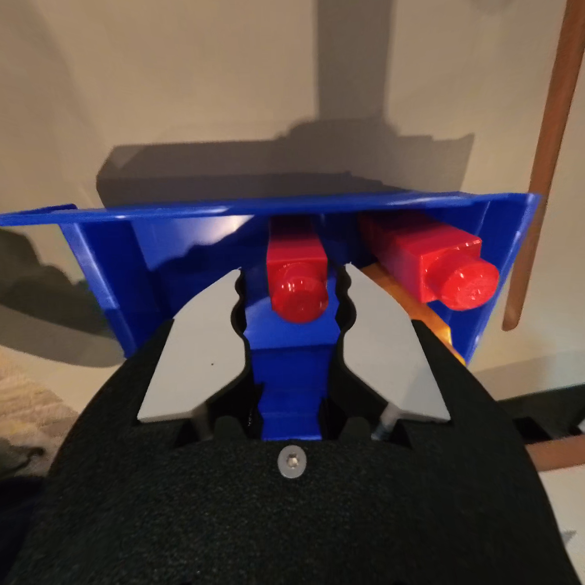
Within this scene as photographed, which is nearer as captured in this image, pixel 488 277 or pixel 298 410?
pixel 488 277

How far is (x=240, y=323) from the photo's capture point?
0.337ft

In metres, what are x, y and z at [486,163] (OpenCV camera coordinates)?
(0.168, -0.112, 0.213)

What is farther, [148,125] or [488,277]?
[148,125]

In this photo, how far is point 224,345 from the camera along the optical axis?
0.261 ft

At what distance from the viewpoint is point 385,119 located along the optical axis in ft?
0.635

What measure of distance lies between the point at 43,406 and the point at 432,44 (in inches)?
85.81

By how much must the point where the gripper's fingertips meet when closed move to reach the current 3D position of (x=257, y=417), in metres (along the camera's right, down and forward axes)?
(-0.034, 0.133, 0.100)

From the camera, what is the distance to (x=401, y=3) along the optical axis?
0.161m

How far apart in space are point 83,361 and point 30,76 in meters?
0.280

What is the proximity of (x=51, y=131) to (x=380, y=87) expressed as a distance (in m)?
0.250

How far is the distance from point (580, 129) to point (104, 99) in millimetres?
377

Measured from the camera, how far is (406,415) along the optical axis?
6.0cm

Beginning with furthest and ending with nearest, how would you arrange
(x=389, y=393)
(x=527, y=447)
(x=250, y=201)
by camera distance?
(x=527, y=447)
(x=250, y=201)
(x=389, y=393)

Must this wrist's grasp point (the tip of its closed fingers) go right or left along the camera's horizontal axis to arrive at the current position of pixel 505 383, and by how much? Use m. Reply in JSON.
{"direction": "right", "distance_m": 0.316}

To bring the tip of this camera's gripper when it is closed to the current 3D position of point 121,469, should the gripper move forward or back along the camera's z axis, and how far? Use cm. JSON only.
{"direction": "back", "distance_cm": 9.2}

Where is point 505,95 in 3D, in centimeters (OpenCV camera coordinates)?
(16.5, -15.2, 18.9)

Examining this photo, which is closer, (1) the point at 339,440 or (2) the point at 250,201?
(1) the point at 339,440

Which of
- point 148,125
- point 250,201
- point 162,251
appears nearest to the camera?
point 250,201

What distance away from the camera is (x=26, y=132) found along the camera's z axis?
18.6cm

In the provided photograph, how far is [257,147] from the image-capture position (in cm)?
19.9

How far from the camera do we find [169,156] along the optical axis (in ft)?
0.652

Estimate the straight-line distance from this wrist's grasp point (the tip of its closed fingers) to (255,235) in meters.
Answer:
0.107

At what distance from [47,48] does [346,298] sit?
25.6 centimetres

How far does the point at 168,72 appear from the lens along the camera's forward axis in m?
0.173

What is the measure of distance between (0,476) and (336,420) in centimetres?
285.1

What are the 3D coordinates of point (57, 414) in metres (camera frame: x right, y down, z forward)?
(-1.415, 0.735, 1.478)
